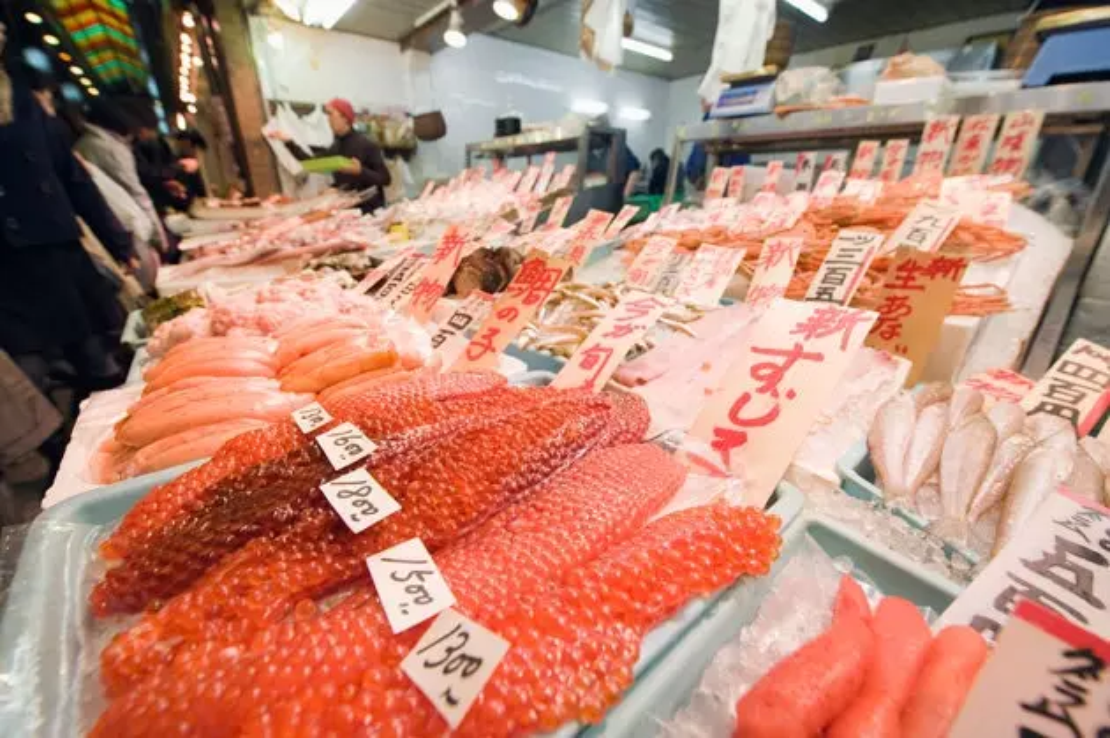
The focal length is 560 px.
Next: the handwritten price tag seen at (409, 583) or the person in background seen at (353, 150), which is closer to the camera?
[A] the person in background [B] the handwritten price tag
[B] the handwritten price tag
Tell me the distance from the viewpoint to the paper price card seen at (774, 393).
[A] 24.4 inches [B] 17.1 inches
[A] 24.4 inches
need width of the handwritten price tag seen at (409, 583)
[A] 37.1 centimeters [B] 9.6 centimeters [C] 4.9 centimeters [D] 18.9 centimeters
[C] 4.9 centimeters
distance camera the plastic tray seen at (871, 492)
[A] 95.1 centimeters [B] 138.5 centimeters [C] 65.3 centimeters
[C] 65.3 centimeters
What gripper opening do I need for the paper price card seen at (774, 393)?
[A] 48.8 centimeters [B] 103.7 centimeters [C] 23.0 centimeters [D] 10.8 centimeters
[D] 10.8 centimeters
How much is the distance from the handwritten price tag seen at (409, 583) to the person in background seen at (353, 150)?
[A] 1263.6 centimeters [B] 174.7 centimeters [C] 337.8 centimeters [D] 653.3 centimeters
[C] 337.8 centimeters
